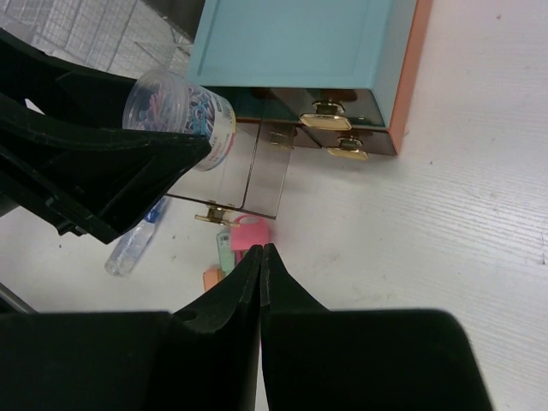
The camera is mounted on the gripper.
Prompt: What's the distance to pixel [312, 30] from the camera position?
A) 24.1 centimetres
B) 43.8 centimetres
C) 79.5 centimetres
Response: A)

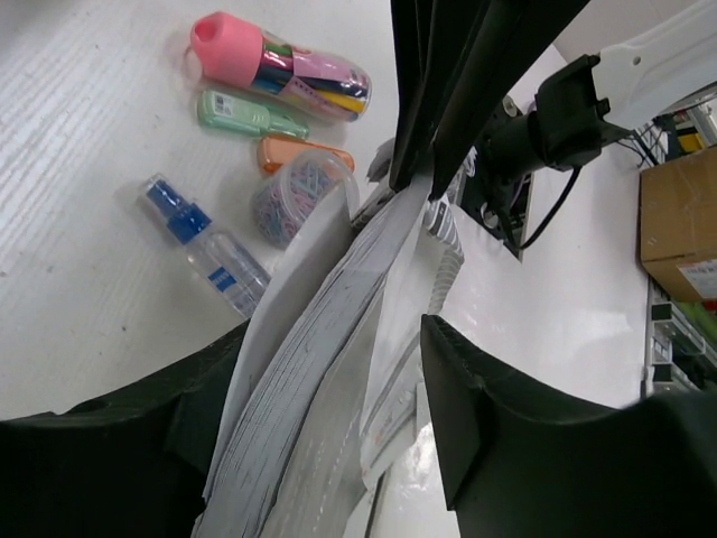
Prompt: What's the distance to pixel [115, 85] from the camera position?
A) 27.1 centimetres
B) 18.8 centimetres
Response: A)

